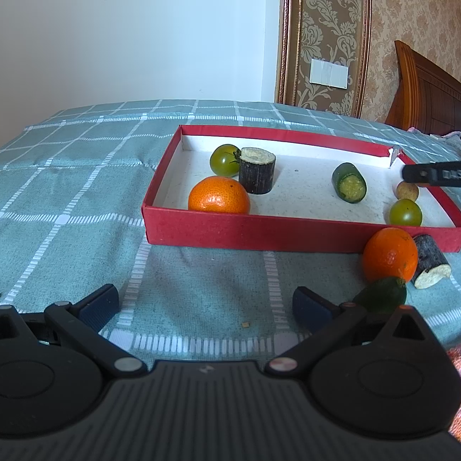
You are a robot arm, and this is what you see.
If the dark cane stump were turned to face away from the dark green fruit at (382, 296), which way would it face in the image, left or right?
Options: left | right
left
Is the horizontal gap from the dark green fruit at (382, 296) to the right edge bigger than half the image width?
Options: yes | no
no
